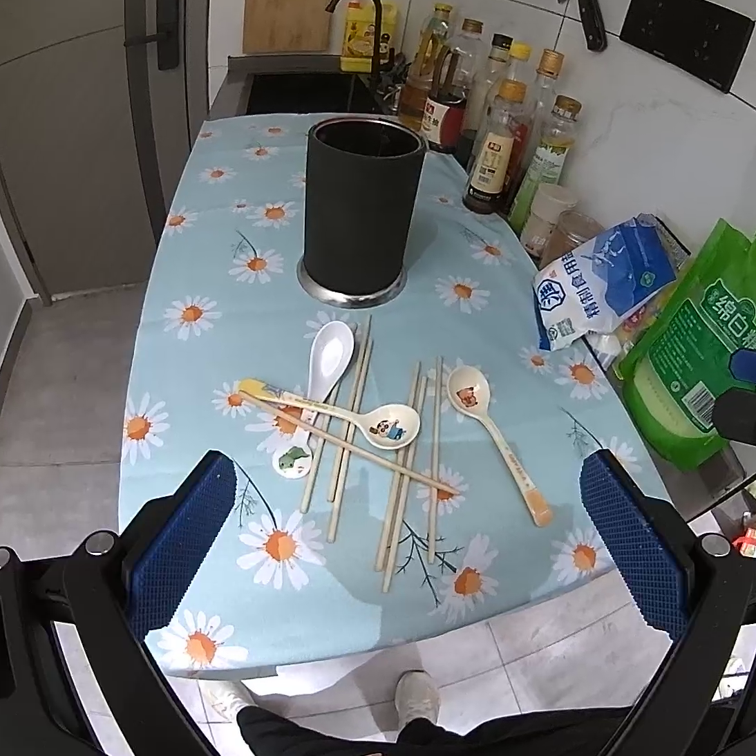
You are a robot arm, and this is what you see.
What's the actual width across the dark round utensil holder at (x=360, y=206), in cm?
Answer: 10.1 centimetres
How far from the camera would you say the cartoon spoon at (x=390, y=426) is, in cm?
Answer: 34.3 centimetres
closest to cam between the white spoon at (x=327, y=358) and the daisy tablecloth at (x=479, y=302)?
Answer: the white spoon
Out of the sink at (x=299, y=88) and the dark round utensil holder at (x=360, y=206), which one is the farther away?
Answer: the sink
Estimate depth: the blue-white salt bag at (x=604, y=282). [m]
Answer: 0.423 metres
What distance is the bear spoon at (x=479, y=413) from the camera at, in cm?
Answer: 36.5 centimetres
